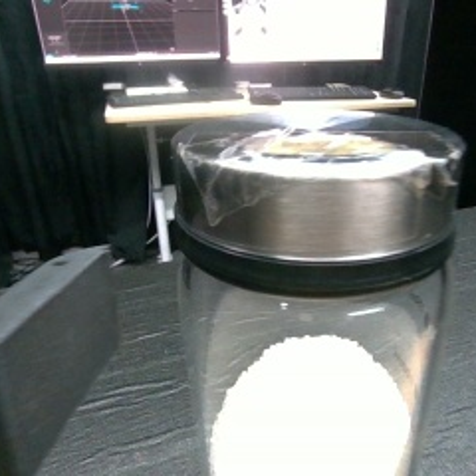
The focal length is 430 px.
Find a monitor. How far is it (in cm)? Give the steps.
Position in the image: (98, 32)
Edge pixels: (38, 32), (219, 32)
Span in pixels = 219 − 38 = 181 px
Physical span ≈ 66.7 cm
Distance = focal length × physical span ÷ span in pixels = 430 × 66.7 ÷ 181 = 158.5 cm
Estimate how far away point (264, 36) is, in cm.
178.3
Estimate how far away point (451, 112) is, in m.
1.341
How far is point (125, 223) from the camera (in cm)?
207.6
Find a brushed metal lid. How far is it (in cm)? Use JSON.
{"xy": [314, 185], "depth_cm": 6.3}
